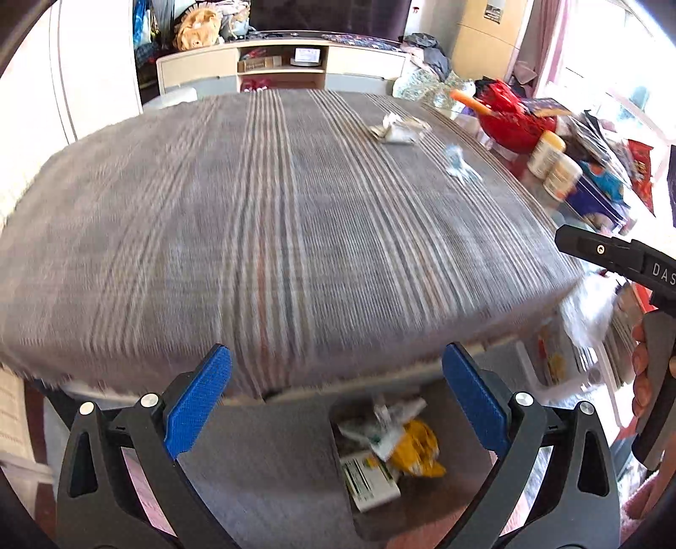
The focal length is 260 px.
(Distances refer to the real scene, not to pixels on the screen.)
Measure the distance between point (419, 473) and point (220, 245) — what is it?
0.420m

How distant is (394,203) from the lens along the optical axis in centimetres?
23.8

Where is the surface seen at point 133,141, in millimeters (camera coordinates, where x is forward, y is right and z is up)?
(286, -339, 215)

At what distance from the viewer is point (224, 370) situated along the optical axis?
0.336 ft

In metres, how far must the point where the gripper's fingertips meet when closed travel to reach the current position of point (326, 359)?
0.042

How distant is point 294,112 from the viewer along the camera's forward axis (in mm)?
360

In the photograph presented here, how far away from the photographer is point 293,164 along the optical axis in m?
0.259

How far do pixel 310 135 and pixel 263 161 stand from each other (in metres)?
0.089

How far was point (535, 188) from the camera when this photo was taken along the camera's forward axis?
0.372 m

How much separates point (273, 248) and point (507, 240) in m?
0.233

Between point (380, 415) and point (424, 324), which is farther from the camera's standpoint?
point (380, 415)

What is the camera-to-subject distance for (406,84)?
49.84 inches

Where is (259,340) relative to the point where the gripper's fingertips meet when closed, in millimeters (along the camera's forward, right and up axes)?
(16, -47, -6)

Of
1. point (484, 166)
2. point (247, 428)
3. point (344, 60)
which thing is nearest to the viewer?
point (484, 166)

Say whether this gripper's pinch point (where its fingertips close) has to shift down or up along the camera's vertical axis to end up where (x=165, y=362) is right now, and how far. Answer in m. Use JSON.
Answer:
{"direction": "down", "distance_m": 0.025}

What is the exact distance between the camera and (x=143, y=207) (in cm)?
19.8

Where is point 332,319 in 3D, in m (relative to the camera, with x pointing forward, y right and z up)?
(0.161, -0.004, -0.029)

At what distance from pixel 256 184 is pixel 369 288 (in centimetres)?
14.8

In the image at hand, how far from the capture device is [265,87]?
1267 millimetres

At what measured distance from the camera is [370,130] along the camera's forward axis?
0.344 metres

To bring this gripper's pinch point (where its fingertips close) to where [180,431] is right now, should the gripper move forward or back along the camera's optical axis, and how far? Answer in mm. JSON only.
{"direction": "back", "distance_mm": 72}

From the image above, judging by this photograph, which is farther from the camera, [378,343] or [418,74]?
[418,74]

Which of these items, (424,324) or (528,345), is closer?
(424,324)

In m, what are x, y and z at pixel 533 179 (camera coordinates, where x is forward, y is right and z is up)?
(0.387, 0.389, 0.185)

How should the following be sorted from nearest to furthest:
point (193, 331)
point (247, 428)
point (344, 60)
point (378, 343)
point (193, 331), point (378, 343), point (247, 428), point (344, 60)

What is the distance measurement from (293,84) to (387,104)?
1.243 metres

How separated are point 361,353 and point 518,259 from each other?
7.36 inches
